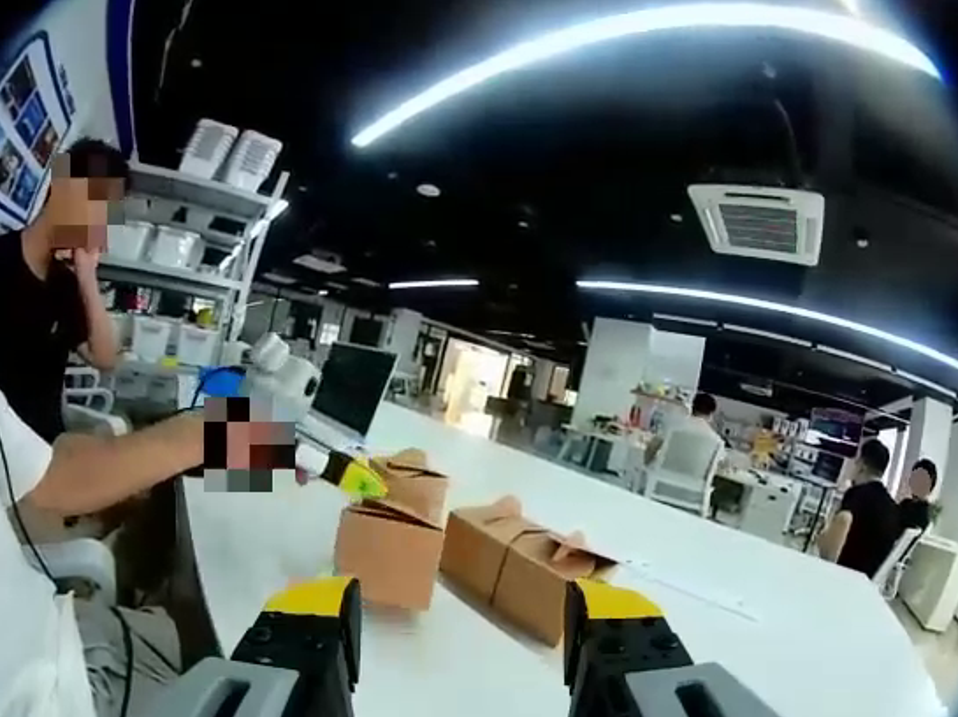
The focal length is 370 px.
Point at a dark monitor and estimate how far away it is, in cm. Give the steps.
Pixel: (357, 371)
Edge pixels: (336, 422), (367, 348)
Apparent span = sqrt((367 - 336)**2 + (422 - 348)**2) = 80 px
Physical span ~ 22.3 cm
Distance = focal length * physical span / apparent span = 370 * 22.3 / 80 = 103.1 cm
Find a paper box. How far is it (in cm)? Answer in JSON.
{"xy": [389, 547], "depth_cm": 30.4}
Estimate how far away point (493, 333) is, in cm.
523.8
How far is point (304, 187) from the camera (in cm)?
330.4
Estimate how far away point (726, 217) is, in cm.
168.8
